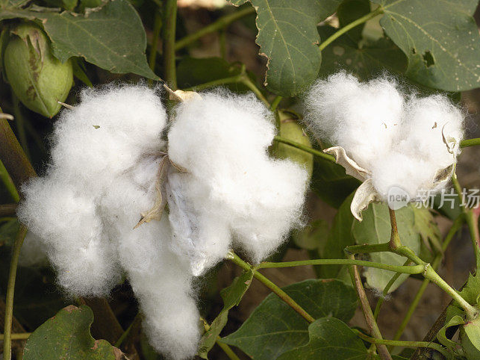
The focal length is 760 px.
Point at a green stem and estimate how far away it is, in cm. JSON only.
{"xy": [346, 262], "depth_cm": 33.5}
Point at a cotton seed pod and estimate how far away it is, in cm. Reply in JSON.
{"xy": [36, 70], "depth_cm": 35.5}
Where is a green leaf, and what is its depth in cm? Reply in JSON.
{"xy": [289, 324], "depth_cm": 38.4}
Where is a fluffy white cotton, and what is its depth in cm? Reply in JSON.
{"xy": [113, 209], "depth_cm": 33.0}
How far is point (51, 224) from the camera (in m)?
0.327
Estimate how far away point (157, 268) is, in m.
0.338
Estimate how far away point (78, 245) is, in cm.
33.1
